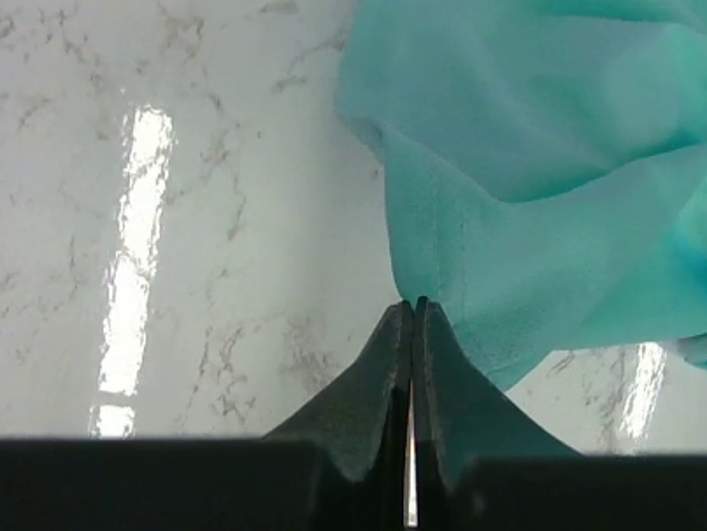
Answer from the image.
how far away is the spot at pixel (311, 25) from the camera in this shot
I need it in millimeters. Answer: 312
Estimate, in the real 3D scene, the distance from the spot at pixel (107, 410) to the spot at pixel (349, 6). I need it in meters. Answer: 0.219
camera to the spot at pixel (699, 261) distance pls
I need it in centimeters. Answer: 30.0
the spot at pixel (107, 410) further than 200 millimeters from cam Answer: yes
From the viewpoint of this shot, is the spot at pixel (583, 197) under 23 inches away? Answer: yes
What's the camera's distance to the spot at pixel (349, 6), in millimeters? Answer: 313
